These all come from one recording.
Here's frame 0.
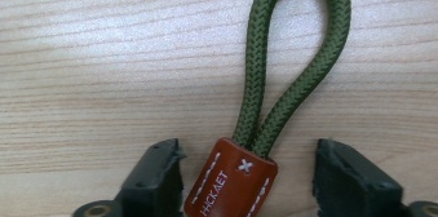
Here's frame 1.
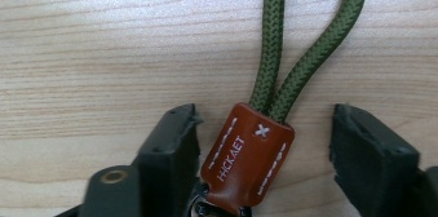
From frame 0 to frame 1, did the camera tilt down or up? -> down
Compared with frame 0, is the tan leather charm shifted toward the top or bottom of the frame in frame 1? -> top
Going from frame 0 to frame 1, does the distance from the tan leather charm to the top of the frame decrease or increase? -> decrease
